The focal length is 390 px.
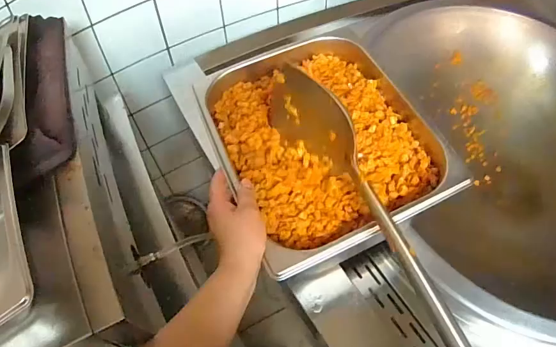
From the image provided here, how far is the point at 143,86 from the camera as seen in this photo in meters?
0.961

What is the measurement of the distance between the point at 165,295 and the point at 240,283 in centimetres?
23.5

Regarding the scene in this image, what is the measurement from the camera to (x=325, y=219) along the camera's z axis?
444 mm

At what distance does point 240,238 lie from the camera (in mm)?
397

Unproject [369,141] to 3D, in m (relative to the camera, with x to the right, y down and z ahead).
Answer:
(0.112, -0.040, 0.475)

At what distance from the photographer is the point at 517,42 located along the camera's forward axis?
2.839 ft

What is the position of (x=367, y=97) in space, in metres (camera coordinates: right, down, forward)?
(0.121, -0.105, 0.521)

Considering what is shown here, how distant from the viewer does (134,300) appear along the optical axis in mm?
389

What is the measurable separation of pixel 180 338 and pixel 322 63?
0.425 metres

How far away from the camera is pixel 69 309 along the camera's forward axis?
0.933 ft

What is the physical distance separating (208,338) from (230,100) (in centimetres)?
34.8

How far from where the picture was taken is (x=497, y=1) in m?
1.081

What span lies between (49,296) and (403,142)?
0.442 metres

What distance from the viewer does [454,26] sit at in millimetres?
877

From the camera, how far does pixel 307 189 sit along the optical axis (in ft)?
1.519

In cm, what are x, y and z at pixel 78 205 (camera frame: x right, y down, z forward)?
(-19.3, 2.7, 34.1)
